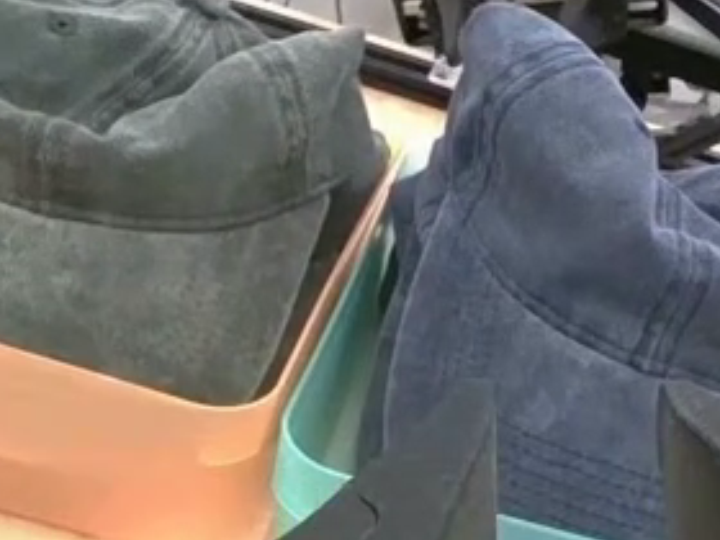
What is the Euclidean distance between the surface at column 106, row 405 and the surface at column 680, row 317 in mm? Return JSON.
Answer: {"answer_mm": 172}
Say the depth of the surface at column 106, row 405. Answer in mm. Return JSON.
Answer: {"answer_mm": 241}
What's the distance to the surface at column 680, row 317 from the camera position in mm? Return JSON.
Answer: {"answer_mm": 254}
Depth reading at the surface at column 510, row 492 in mm? Return JSON.
Answer: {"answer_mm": 259}
